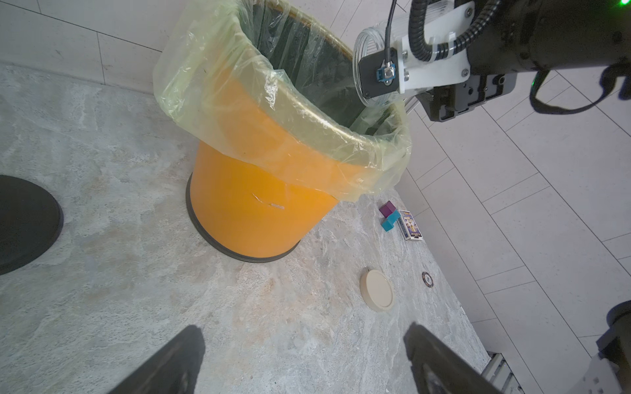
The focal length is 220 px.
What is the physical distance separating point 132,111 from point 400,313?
643 millimetres

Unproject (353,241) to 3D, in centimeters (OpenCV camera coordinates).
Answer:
(10.8, 7.8, 51.5)

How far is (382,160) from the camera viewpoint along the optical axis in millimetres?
208

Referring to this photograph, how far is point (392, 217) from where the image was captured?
612mm

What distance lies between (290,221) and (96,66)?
16.93 inches

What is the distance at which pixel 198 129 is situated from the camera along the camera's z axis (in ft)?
0.68

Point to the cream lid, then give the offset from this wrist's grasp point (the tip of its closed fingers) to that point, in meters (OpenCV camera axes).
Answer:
(377, 289), offset (0.147, 0.112, 0.362)

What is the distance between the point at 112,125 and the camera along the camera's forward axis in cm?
36.1

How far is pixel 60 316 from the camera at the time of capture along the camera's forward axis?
0.23 meters

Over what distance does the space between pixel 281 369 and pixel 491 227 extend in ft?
2.09

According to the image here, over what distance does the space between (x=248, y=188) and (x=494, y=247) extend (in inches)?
27.12

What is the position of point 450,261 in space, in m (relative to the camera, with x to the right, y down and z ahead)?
(0.447, 0.160, 0.685)

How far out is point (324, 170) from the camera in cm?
21.1

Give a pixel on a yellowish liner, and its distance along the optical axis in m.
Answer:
(239, 84), 0.174 m

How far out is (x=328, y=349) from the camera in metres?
0.36

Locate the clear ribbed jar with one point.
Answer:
(365, 41)

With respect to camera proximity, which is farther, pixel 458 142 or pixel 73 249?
pixel 458 142

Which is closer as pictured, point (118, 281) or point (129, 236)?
point (118, 281)

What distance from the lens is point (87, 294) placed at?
0.817 ft
